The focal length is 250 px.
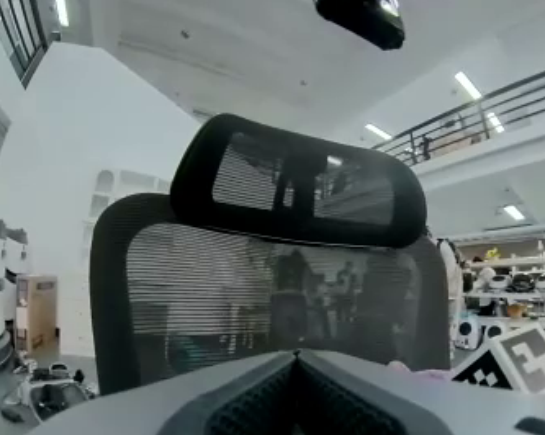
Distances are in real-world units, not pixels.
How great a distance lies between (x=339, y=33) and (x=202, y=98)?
4.19m

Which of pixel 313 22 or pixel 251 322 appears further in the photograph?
pixel 313 22

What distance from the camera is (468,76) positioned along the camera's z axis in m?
3.91

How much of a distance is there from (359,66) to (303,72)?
1.38 metres

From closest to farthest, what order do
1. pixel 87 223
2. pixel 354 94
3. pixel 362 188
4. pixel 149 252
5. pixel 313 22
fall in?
pixel 149 252 < pixel 362 188 < pixel 87 223 < pixel 313 22 < pixel 354 94

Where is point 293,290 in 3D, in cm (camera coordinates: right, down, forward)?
(2.7, 9.6, 31.5)

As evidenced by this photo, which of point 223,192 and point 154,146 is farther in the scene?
point 154,146

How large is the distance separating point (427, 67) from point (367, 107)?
5.880 ft

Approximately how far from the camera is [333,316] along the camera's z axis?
0.32 meters

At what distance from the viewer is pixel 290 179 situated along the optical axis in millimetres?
328

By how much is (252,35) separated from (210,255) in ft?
20.16

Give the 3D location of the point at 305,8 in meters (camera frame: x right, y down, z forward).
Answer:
(0.567, -4.227, 4.154)

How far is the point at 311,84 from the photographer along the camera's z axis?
6.08 m

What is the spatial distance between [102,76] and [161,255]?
11.887ft

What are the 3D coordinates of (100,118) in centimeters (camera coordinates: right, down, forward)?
(-203.6, -118.2, 255.3)

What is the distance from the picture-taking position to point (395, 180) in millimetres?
345

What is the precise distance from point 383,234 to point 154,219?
311 millimetres

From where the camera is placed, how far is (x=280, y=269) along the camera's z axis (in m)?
0.32

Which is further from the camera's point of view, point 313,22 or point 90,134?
point 313,22

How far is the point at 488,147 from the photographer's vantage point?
99.02 inches

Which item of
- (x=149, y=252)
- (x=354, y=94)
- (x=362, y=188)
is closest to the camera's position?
(x=149, y=252)

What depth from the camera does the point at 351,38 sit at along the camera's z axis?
4.61 metres

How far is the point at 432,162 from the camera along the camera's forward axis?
3345mm
